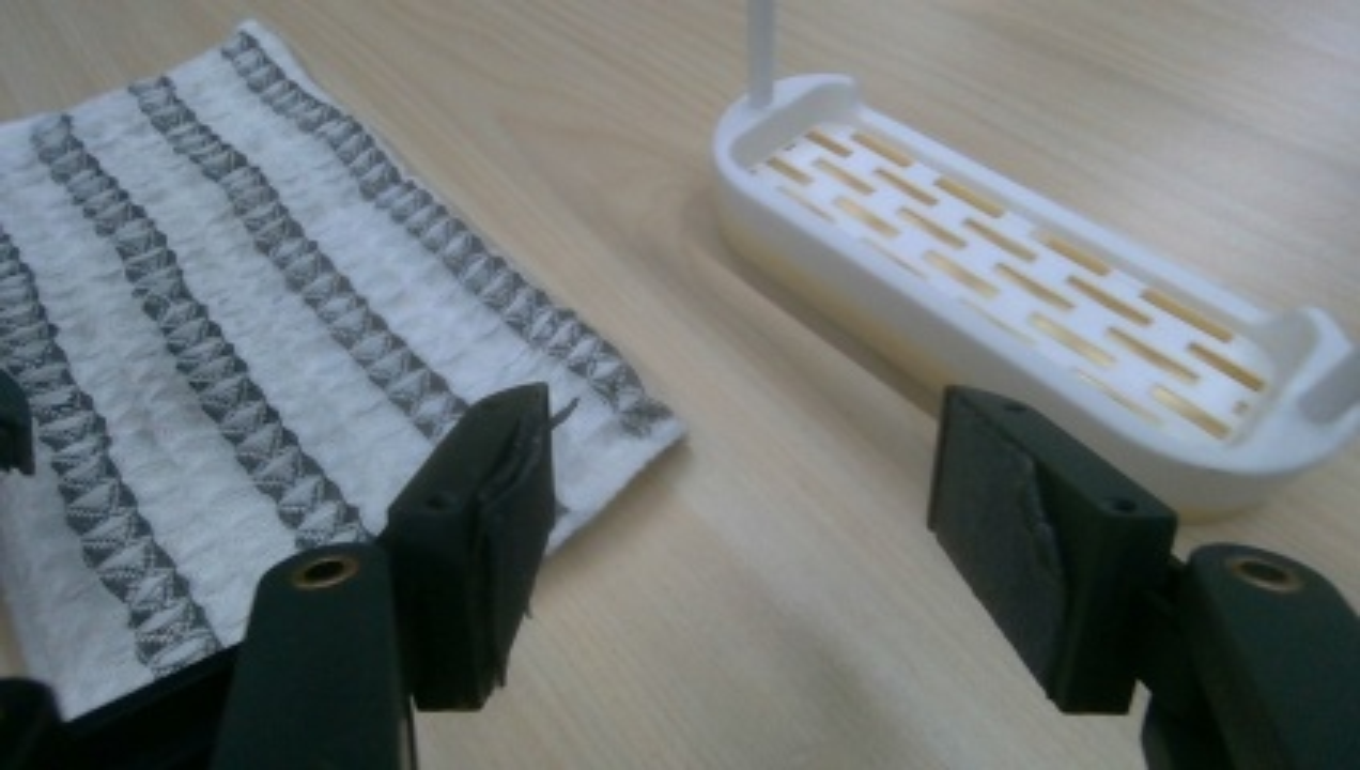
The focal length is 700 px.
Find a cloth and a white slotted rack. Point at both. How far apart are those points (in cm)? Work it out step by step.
Cloth: pixel (242, 338), depth ≈ 19.0 cm
White slotted rack: pixel (1028, 303), depth ≈ 17.5 cm
Gap in the image plane ≈ 20.8 cm
Depth gap = 19.0 − 17.5 = 1.5 cm
Straight-line distance = √(gap in the image plane² + depth gap²) = √(20.8² + 1.5²) = 20.9 cm
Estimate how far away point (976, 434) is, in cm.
9.0
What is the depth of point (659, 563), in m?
0.152
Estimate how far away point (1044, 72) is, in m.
0.247
